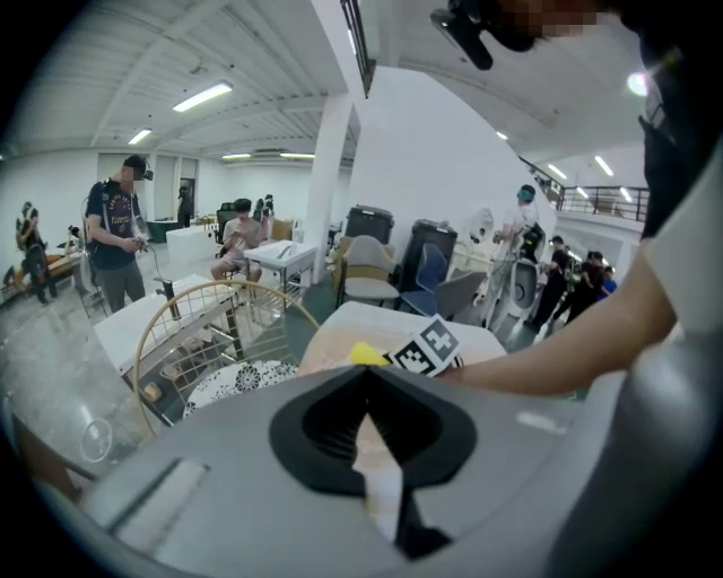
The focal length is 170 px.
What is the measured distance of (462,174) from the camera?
7.301 ft

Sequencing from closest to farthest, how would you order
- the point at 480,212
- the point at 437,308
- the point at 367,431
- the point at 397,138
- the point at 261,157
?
the point at 367,431 < the point at 437,308 < the point at 397,138 < the point at 480,212 < the point at 261,157

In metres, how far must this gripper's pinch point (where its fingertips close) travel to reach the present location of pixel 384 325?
0.455

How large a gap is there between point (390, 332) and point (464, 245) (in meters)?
2.725

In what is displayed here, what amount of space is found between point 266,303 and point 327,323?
181.4cm

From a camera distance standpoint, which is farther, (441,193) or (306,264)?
(441,193)

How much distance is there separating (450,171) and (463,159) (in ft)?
1.066

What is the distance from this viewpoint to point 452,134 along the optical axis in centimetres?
200.6

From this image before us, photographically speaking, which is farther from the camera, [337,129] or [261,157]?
[261,157]

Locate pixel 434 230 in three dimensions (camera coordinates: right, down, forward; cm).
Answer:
(84.5, -59.7, 188.9)

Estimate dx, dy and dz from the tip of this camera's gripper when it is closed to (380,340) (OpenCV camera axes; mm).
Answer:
(42, 121, 370)

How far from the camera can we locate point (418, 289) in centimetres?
207.0

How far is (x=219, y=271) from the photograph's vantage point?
1685mm

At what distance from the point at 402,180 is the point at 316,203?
143.4 centimetres

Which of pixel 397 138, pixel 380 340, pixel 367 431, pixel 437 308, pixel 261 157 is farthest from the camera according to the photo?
pixel 261 157

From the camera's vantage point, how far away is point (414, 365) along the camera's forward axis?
22.9 cm

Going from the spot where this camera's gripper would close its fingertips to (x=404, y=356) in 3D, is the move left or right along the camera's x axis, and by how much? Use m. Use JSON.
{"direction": "right", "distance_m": 0.055}

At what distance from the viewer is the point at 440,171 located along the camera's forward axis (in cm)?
224.9

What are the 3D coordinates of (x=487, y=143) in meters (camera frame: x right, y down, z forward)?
(2.064, -2.284, 1.973)

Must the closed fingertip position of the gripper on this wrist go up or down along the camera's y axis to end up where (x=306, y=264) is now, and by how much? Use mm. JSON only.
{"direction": "up", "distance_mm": 236}

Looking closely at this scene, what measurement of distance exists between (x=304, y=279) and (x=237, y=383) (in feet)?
5.871

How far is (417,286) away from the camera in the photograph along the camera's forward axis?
81.66 inches

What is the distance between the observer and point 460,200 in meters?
2.384

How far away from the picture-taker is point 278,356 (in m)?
1.148

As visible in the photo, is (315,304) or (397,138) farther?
(397,138)

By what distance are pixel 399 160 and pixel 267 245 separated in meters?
2.235

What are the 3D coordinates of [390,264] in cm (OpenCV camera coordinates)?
(23.8, -14.4, 147.2)
